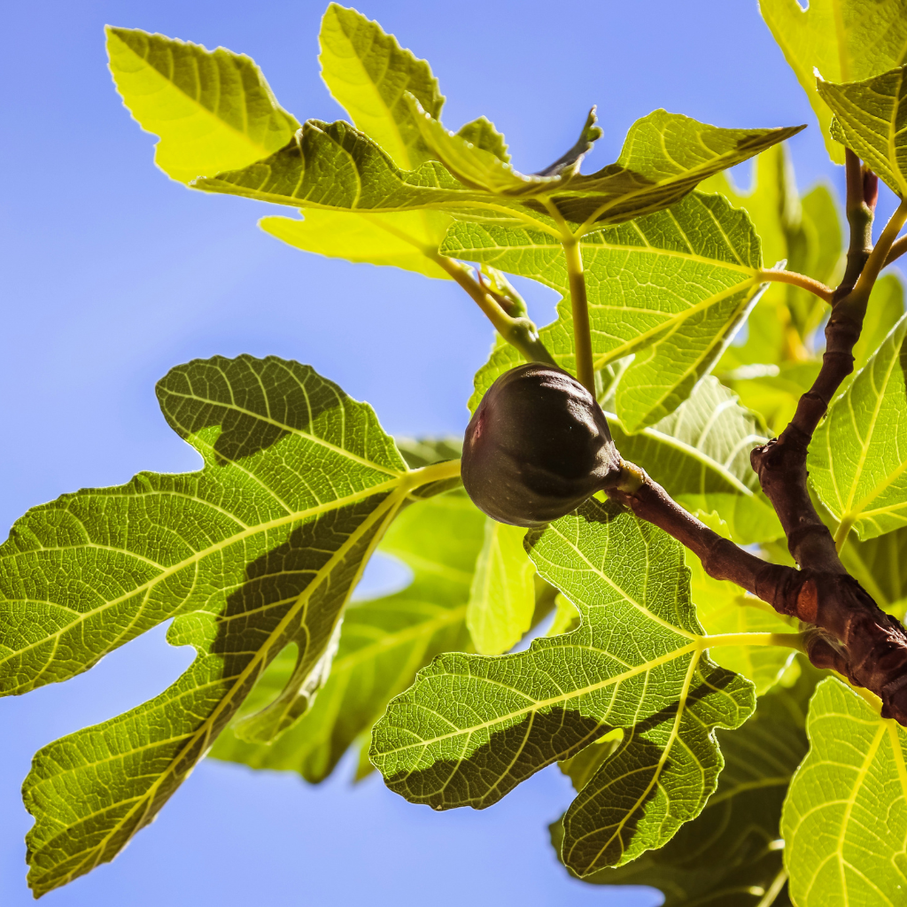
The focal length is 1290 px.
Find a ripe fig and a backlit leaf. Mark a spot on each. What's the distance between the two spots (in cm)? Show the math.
Ripe fig: at (537, 447), depth ≈ 31.9 cm
Backlit leaf: at (577, 690), depth ≈ 34.7 cm
Difference across the image ≈ 6.7 cm
Depth difference = 34.7 - 31.9 = 2.8 cm
Straight-line distance = √(difference across the image² + depth difference²) = √(6.7² + 2.8²) = 7.3 cm
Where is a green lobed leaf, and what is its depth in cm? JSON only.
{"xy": [431, 183], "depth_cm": 32.8}
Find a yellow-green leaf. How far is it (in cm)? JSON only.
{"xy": [196, 103], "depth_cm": 39.1}
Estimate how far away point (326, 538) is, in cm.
38.5
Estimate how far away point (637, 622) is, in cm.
34.8
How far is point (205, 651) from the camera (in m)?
0.382
